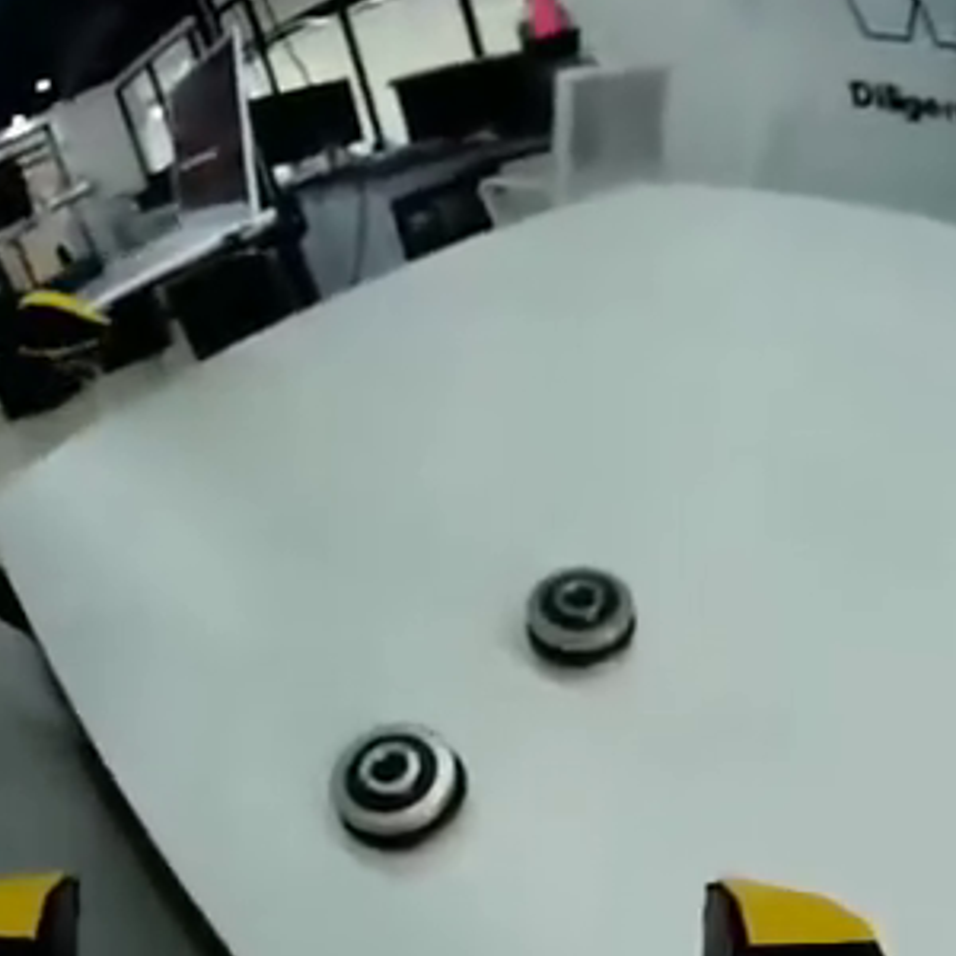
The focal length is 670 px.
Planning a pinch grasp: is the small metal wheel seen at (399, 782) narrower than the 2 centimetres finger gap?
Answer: No
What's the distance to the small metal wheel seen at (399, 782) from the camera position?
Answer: 20.3 centimetres.
